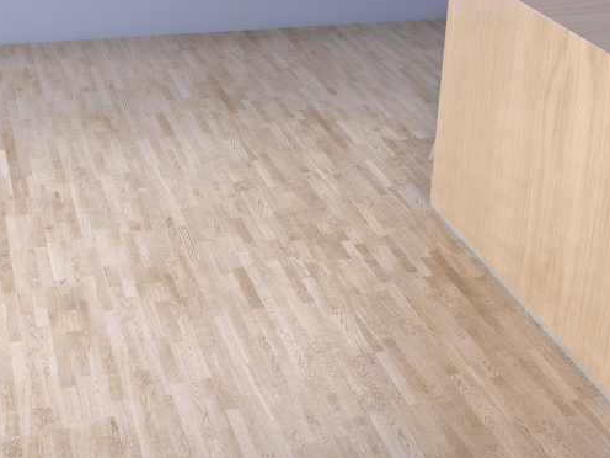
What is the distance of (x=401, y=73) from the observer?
417 cm

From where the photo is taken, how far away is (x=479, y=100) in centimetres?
279

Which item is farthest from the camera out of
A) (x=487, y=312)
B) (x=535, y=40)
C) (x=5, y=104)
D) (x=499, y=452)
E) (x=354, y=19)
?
(x=354, y=19)

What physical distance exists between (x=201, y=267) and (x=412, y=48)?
1964mm

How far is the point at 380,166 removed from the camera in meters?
3.40

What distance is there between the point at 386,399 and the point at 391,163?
1.22m

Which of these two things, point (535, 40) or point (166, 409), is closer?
point (166, 409)

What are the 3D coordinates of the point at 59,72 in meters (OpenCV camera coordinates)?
(-0.92, -0.59, 4.04)

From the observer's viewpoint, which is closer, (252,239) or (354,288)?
(354,288)

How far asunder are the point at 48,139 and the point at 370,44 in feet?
5.05

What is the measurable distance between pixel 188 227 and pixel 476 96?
2.81 feet

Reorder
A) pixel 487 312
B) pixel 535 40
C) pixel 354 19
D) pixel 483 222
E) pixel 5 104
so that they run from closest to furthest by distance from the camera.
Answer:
pixel 535 40 → pixel 487 312 → pixel 483 222 → pixel 5 104 → pixel 354 19

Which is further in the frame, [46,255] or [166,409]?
[46,255]

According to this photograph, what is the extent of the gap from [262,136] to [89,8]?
1.19 meters

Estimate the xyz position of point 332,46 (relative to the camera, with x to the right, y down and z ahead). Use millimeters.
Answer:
(113, -748, 4428)

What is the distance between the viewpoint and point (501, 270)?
2786 millimetres

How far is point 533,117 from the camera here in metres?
2.53

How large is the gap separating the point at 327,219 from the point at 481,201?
46 centimetres

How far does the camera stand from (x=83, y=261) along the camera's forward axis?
2.81 m

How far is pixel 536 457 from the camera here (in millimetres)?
2202

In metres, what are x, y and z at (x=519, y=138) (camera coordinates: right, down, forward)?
(0.51, -0.22, 2.61)

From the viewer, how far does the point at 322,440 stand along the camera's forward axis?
2.22 meters

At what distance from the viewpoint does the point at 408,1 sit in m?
4.74
